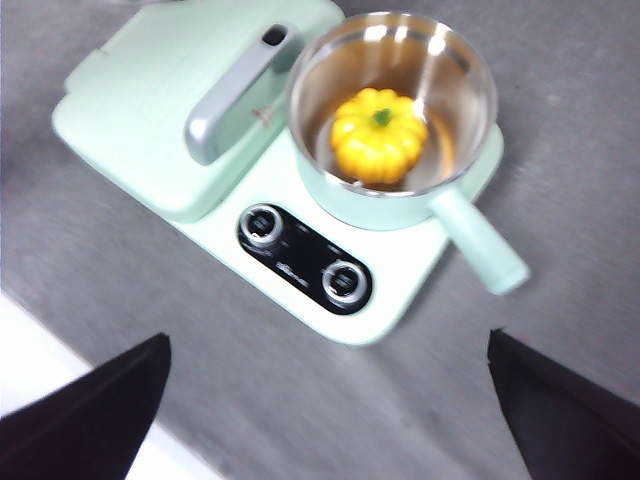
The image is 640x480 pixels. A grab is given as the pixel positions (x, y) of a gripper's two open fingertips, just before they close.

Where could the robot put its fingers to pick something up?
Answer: [[312, 284], [377, 287]]

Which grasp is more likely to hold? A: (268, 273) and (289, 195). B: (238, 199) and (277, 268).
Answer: B

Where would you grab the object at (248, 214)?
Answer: [[243, 191], [279, 273]]

